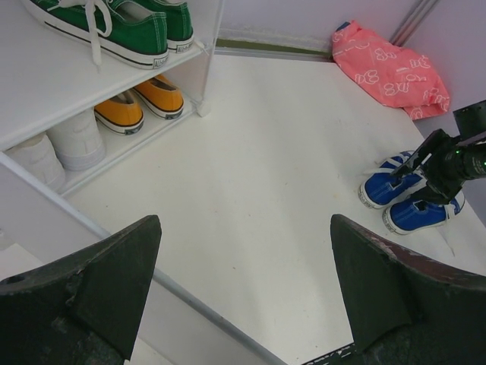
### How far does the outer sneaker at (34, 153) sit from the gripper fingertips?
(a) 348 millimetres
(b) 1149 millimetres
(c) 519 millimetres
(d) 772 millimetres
a

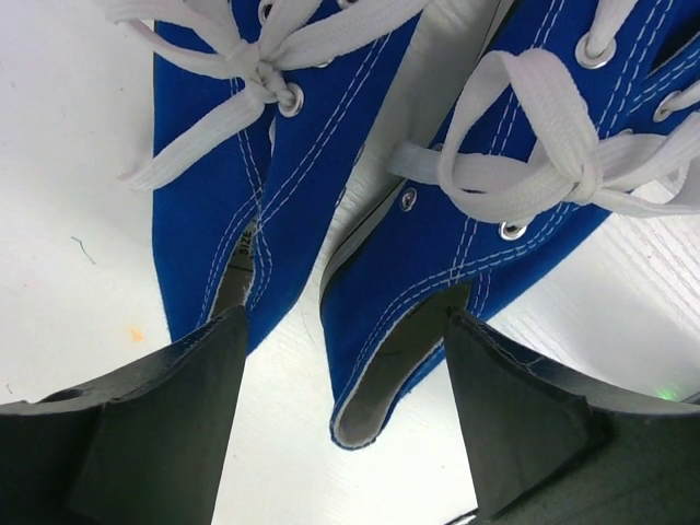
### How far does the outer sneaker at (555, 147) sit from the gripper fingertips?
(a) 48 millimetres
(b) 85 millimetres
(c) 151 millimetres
b

